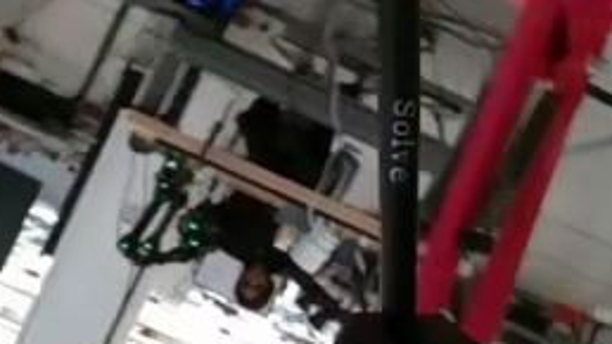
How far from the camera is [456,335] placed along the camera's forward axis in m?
0.10

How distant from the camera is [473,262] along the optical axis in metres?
0.29

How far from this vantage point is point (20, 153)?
10.747 ft

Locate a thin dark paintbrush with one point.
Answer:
(394, 81)

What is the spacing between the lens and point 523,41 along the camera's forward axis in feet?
1.03

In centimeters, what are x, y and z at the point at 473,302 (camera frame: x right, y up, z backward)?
(6.2, -4.9, -28.3)

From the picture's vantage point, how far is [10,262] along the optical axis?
3.32m

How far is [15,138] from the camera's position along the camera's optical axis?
326.0 centimetres

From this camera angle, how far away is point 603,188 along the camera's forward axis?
122.16 inches

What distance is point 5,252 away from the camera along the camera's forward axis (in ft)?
10.44
